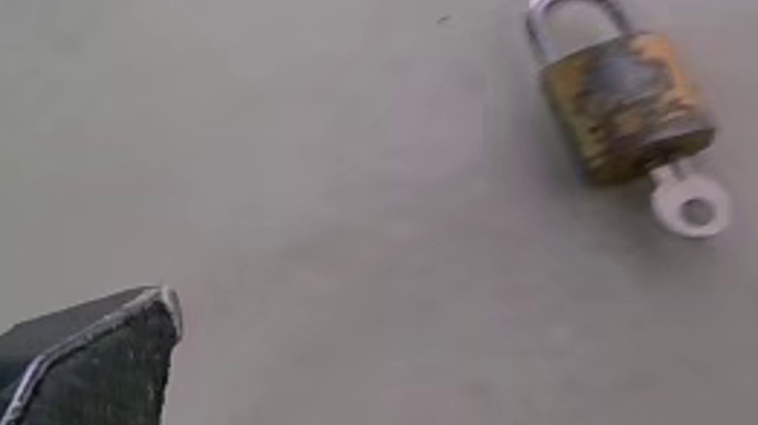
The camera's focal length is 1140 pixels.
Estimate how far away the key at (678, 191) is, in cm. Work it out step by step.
Real span ≈ 1.5 cm
Opposite edges: (656, 169), (717, 230)
Apparent span = √((717 − 656)² + (230 − 169)²) = 86 px
Distance = focal length × real span / apparent span = 1140 × 1.5 / 86 = 19.9 cm
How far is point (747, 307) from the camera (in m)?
0.189
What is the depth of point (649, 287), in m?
0.194
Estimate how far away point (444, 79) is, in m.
0.219
